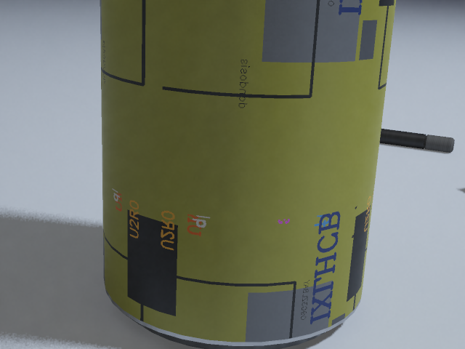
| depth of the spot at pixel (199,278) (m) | 0.134 |
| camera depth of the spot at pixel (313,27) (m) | 0.121 |
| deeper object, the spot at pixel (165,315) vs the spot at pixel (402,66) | spot at pixel (402,66) |
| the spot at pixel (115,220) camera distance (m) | 0.145 |
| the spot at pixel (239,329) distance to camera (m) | 0.137 |
